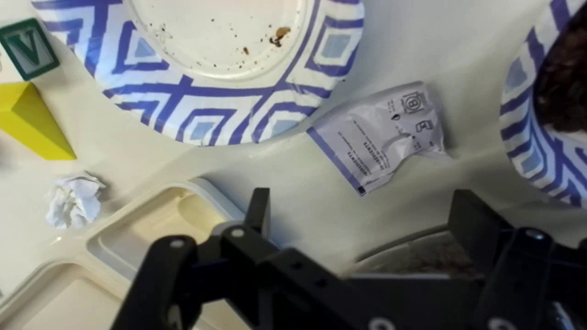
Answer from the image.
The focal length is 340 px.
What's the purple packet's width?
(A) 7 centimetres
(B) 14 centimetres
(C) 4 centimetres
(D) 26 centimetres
(A) 7 centimetres
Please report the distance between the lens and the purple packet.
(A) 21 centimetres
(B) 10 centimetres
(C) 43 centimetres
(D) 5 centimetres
(A) 21 centimetres
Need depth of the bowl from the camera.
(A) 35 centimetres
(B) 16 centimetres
(B) 16 centimetres
